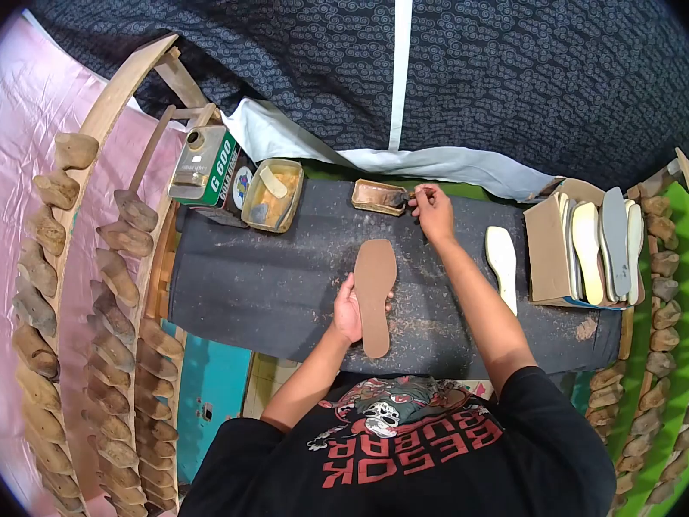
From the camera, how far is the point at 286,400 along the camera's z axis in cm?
42.8

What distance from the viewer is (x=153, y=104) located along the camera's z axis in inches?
22.99

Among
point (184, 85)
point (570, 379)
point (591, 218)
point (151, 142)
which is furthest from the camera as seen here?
point (570, 379)

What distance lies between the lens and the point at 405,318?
1.971ft

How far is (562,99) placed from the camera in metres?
0.390

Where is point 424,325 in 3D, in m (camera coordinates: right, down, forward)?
(0.187, 0.157, 0.592)

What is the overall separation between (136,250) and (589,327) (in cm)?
122.6

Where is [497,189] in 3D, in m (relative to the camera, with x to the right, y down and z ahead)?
(0.591, -0.268, 0.884)

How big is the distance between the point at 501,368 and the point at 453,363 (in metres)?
0.234

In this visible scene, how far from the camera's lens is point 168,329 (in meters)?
0.885

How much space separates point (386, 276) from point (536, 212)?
40.0 cm

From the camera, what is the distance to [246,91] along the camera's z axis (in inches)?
24.70

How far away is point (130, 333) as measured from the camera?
0.439m

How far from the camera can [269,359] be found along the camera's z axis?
1410 millimetres

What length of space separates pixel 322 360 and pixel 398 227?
0.366m

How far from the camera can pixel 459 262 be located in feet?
1.463

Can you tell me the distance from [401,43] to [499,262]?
0.554m

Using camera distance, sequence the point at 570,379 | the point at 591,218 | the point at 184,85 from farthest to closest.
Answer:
the point at 570,379 > the point at 184,85 > the point at 591,218

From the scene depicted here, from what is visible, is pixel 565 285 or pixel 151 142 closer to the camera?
pixel 565 285

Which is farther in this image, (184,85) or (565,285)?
(184,85)

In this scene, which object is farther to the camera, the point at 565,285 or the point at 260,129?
the point at 260,129

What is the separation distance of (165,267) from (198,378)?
1.570 ft

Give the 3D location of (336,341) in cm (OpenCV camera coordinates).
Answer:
(-1.6, 15.9, 49.6)
